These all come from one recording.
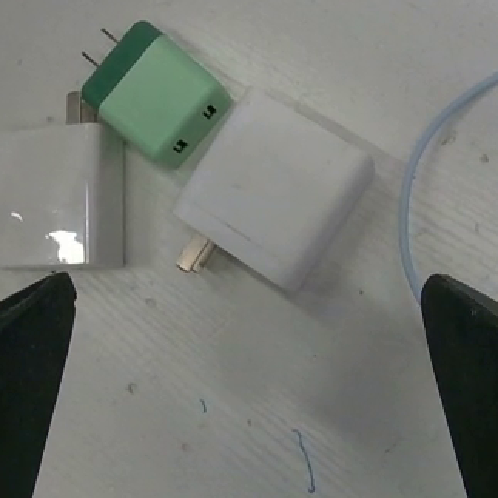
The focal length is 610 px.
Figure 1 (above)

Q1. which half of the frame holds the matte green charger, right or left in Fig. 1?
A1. left

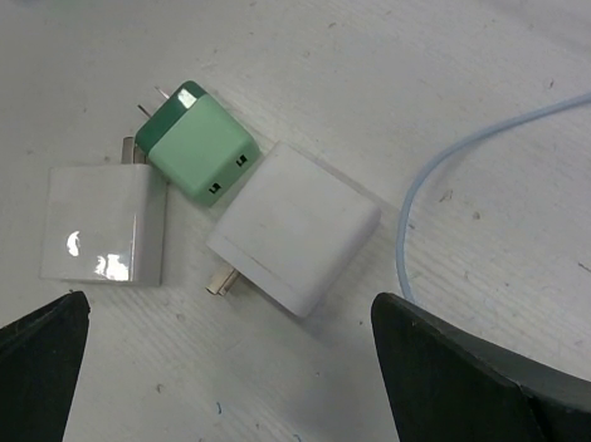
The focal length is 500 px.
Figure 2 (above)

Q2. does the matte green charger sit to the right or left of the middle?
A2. left

